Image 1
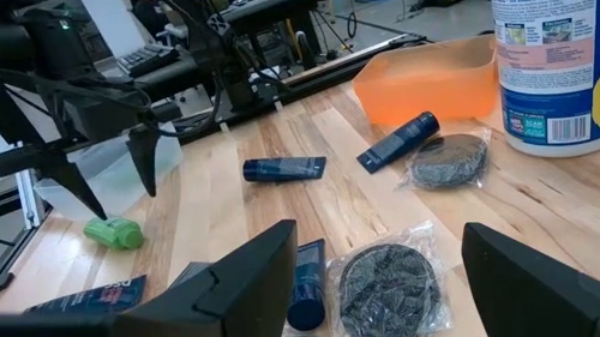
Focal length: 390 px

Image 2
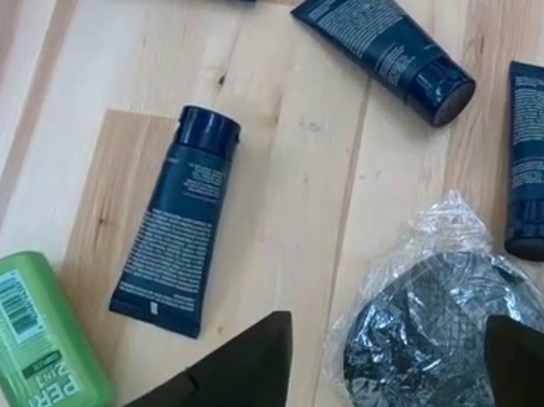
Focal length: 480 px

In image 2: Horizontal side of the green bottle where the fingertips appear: right
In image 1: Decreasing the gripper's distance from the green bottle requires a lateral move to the left.
